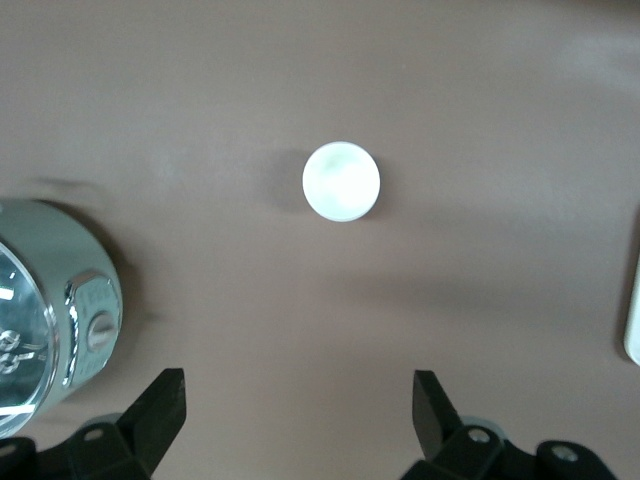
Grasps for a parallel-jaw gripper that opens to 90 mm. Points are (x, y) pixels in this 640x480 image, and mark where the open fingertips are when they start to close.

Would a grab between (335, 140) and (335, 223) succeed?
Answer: Yes

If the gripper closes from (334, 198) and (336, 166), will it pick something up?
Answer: No

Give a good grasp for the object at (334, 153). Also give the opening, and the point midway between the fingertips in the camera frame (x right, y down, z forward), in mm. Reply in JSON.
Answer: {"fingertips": [[319, 145], [359, 218]], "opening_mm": 90, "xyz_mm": [18, -67, 422]}

